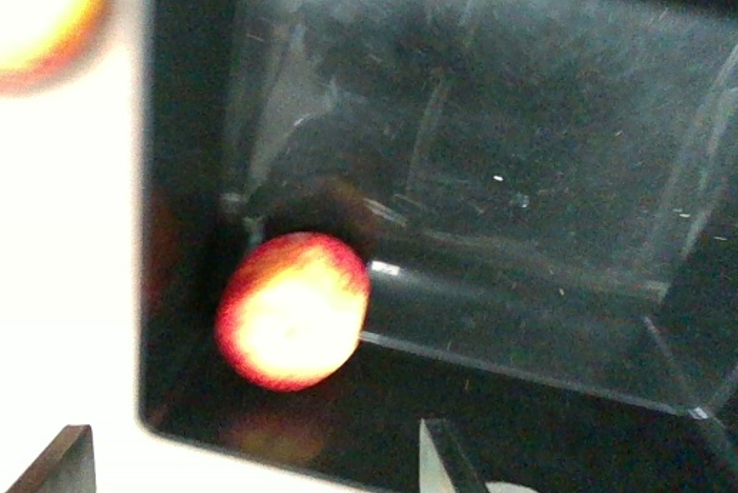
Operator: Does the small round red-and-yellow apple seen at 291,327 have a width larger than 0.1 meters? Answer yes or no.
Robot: No.
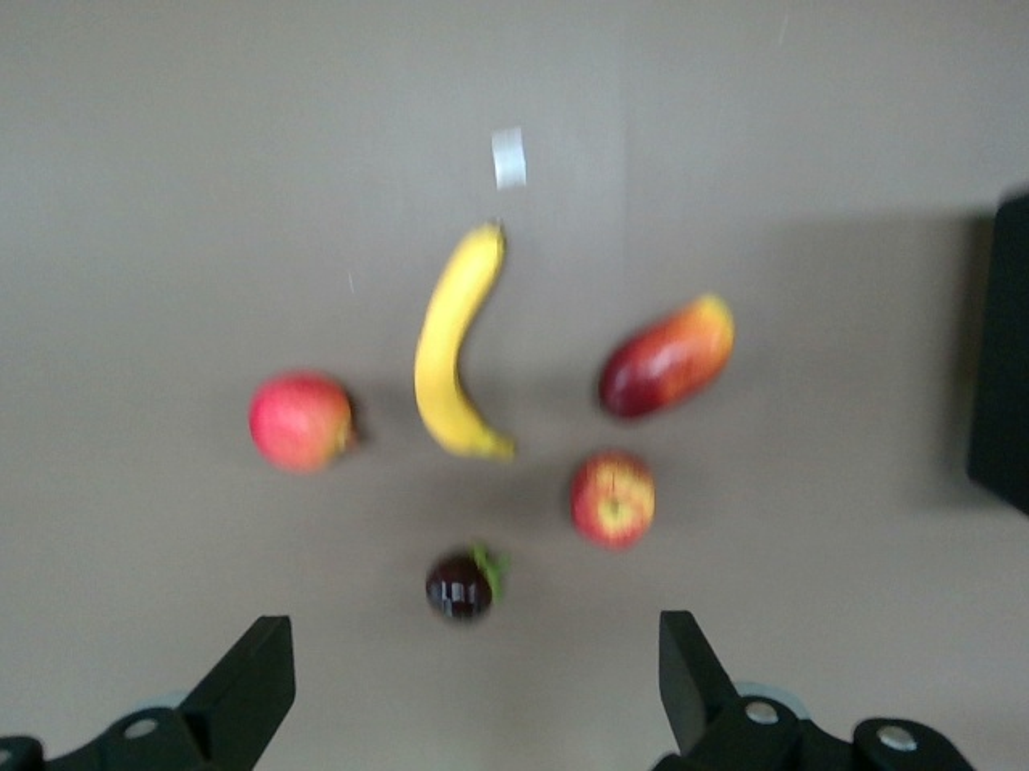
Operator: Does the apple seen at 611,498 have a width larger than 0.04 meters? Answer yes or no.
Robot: Yes.
